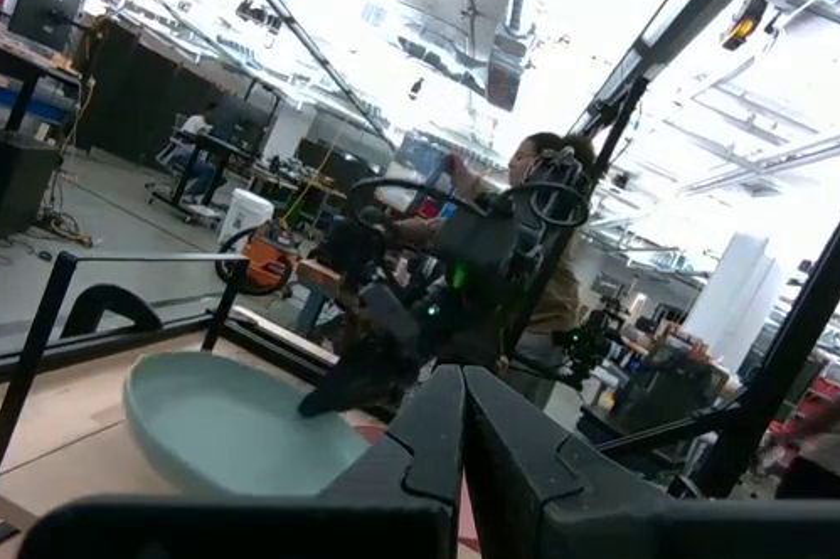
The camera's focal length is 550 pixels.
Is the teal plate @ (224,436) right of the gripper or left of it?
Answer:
Left.
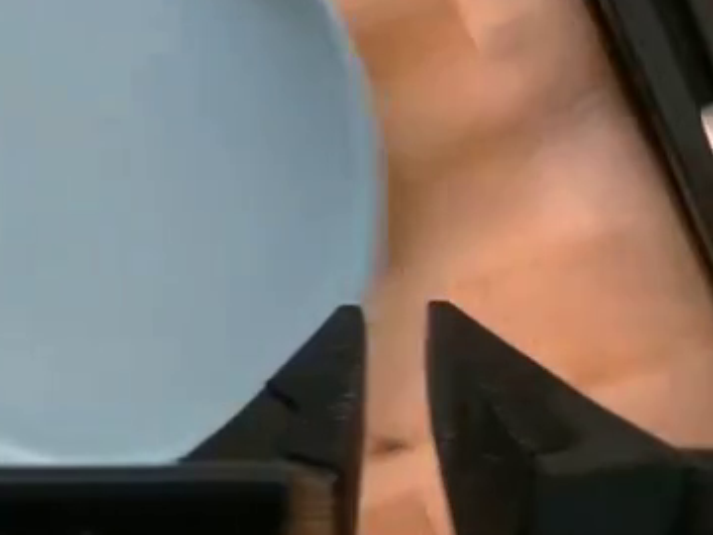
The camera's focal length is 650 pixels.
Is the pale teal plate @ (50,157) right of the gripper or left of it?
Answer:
Left.
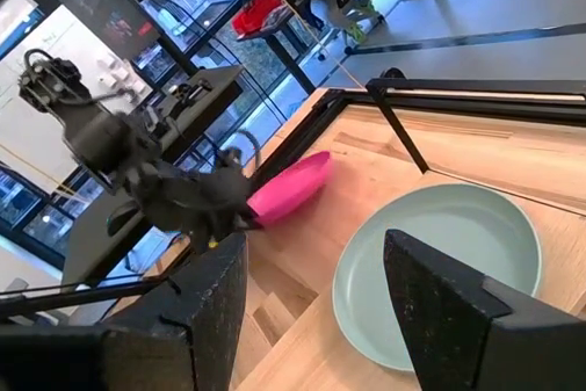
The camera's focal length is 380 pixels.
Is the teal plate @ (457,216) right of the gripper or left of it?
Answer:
Right.
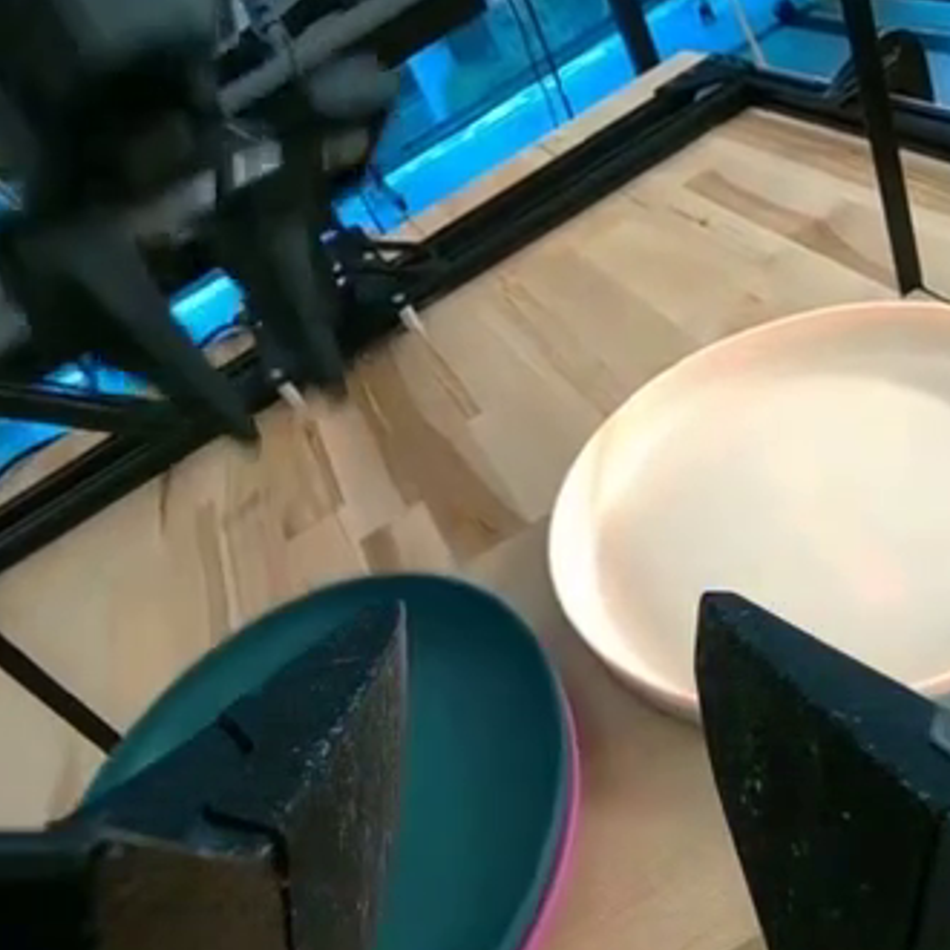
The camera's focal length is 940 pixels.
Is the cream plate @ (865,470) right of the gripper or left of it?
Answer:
Right.
